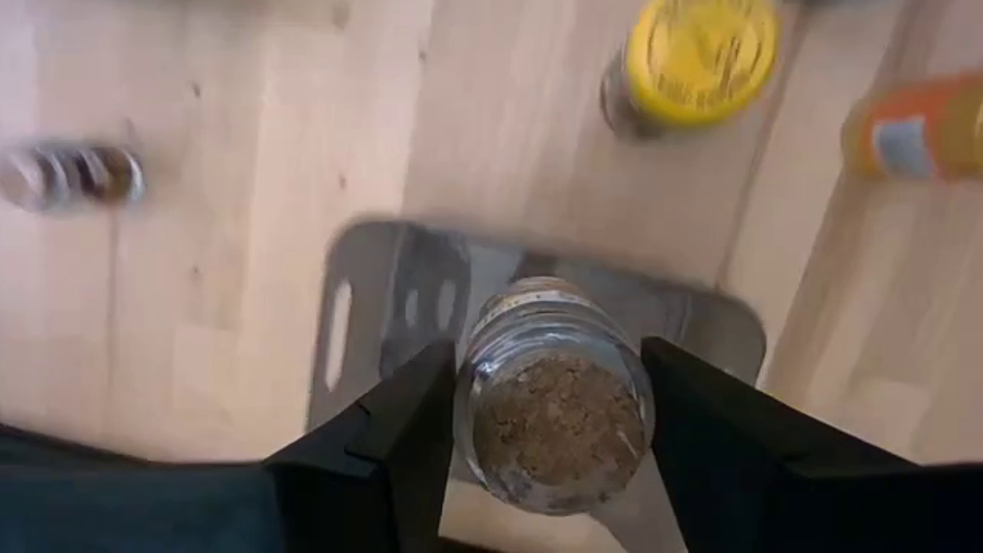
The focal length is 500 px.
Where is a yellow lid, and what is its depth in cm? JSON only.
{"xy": [701, 40], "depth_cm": 16.1}
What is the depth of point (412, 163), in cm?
28.8
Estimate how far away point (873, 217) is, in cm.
26.8
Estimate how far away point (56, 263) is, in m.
0.327
